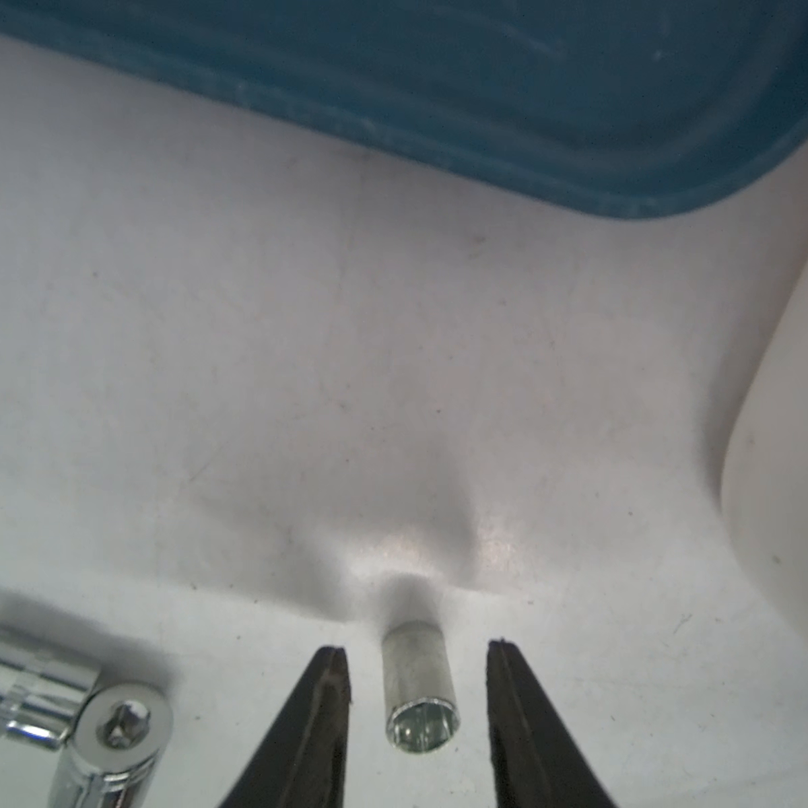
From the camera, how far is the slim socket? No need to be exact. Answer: Around 4 inches.
